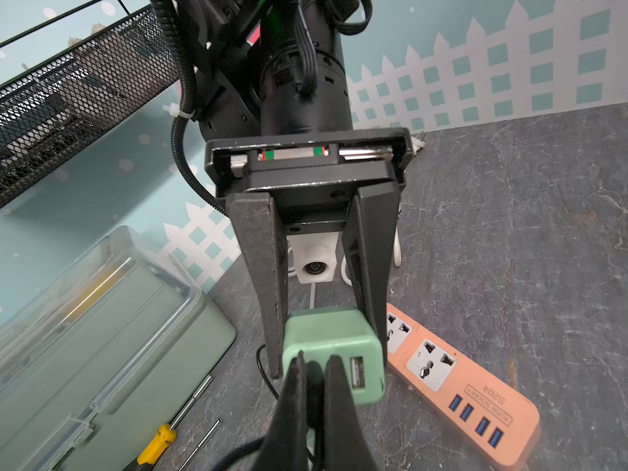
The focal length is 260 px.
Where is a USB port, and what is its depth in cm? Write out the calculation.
Position in the image: (357, 373)
Edge pixels: (357, 357), (359, 388)
Apparent span = √((359 − 357)² + (388 − 357)²) = 31 px
Actual span ≈ 1.2 cm
Distance from the camera = focal length × actual span ÷ apparent span = 260 × 1.2 ÷ 31 = 10.1 cm
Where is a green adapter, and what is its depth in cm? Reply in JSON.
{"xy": [333, 332], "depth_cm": 10.9}
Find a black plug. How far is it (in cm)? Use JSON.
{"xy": [315, 381], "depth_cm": 9.0}
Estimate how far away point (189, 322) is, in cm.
36.8
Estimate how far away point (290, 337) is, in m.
0.107
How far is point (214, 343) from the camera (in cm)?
40.6
